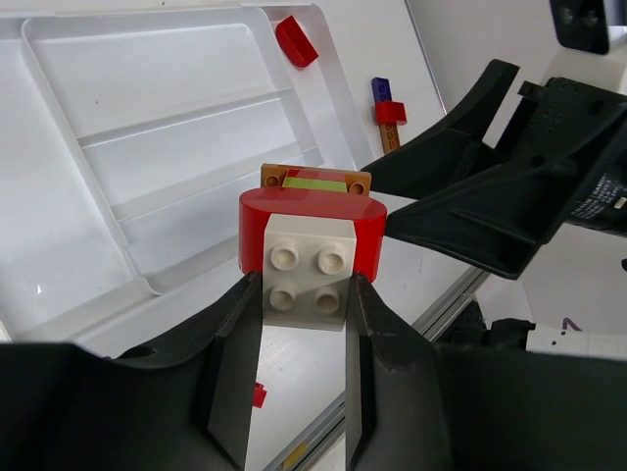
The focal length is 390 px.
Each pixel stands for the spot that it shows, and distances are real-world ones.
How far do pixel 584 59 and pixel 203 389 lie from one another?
246 mm

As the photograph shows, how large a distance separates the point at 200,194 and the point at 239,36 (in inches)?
8.49

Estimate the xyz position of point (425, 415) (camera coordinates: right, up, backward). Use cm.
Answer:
(1.2, -1.9, -4.2)

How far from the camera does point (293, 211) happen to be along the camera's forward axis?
15.1 cm

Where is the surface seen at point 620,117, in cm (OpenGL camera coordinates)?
(13.9, 5.5, -17.2)

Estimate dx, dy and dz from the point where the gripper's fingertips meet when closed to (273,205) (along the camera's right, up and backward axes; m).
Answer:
(-0.010, 0.030, -0.006)

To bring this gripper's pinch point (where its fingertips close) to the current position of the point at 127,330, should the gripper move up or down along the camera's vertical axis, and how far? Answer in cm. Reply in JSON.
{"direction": "down", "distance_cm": 7.2}

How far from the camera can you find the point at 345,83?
1.789 feet

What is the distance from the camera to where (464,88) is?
776 millimetres

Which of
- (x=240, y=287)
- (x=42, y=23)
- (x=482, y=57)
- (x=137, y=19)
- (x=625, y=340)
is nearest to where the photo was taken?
(x=240, y=287)

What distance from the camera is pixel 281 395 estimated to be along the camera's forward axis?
47.0 centimetres

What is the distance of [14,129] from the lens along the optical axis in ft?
1.092

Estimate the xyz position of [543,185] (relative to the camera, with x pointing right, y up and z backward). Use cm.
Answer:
(11.9, 2.7, -19.7)

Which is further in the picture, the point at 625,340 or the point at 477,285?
the point at 477,285

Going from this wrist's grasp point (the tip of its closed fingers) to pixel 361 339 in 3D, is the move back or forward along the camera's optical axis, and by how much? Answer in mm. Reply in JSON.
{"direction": "back", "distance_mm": 65}

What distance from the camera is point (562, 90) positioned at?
0.639 feet

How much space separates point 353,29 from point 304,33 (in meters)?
0.138

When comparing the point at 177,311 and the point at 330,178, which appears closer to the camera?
the point at 330,178

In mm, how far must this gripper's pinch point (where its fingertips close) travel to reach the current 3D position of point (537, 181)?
137

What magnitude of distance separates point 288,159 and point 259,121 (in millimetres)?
61

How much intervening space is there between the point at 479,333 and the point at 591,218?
0.476 m

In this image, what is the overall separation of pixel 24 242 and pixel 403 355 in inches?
14.60

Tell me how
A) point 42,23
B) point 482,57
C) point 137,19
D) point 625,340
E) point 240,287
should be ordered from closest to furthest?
point 240,287
point 42,23
point 137,19
point 625,340
point 482,57

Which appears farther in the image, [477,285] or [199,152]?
[477,285]

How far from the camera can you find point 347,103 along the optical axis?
1.826ft

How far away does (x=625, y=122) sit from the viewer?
0.562 feet

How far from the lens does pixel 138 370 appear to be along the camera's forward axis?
0.154 feet
